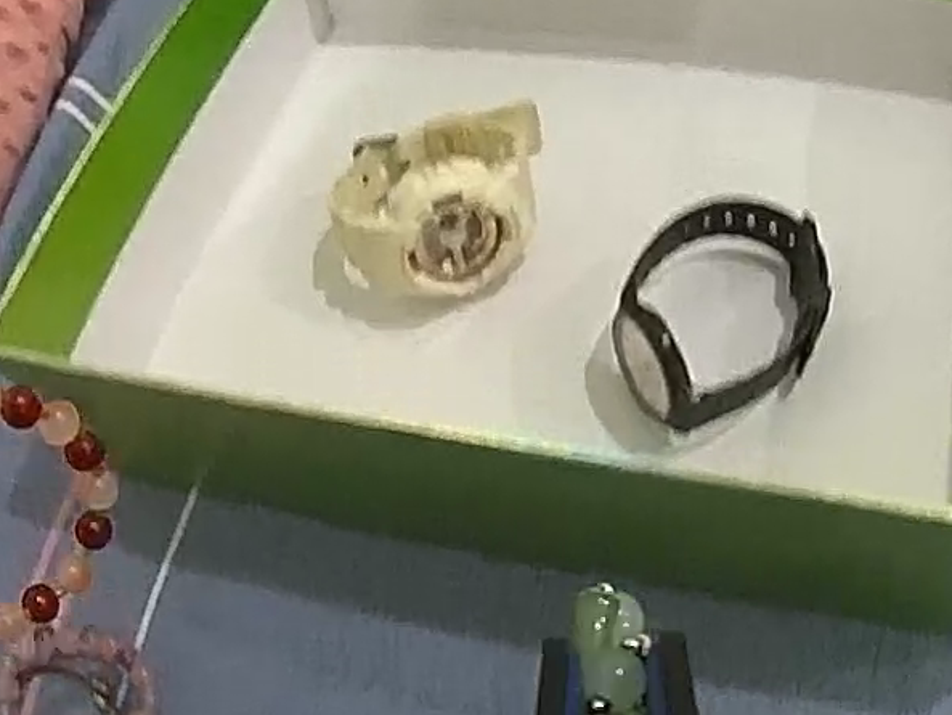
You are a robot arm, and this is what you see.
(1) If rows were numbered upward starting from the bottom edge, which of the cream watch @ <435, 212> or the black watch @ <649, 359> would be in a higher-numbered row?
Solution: the cream watch
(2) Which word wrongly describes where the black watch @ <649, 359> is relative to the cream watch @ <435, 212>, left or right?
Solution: left
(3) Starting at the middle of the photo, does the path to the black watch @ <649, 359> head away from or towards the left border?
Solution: away from
